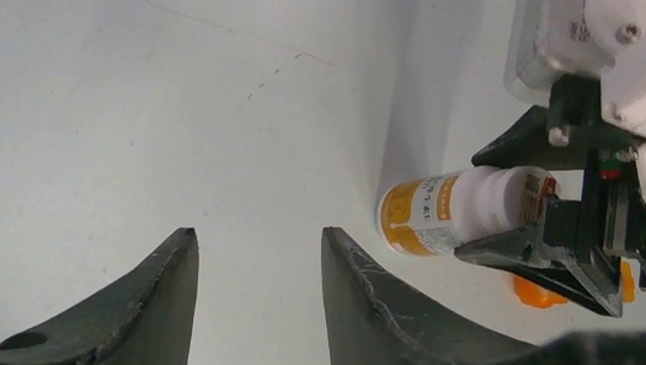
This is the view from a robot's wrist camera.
more distant of the point at (498, 300) / the point at (74, 14) - The point at (498, 300)
more distant of the point at (275, 359) / the point at (640, 140) - The point at (275, 359)
more distant of the point at (457, 166) / the point at (260, 91) - The point at (457, 166)
the point at (12, 243) range from camera - 25.4cm
point-to-point distance the point at (260, 91)–the point at (275, 359) - 16.4cm
